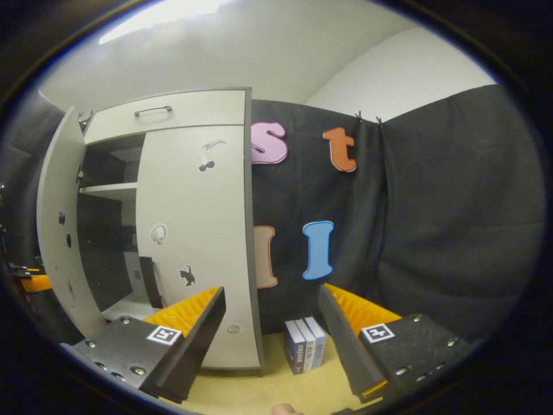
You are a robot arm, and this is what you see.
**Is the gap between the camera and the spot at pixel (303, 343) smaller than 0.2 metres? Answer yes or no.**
No

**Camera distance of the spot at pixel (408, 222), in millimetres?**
757 millimetres

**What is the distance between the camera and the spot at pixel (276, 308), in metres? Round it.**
0.77 metres

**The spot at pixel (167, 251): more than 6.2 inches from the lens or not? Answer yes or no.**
Yes

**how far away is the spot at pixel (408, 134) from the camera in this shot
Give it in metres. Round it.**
0.78 metres

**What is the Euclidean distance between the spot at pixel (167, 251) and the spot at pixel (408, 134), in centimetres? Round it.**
122 centimetres

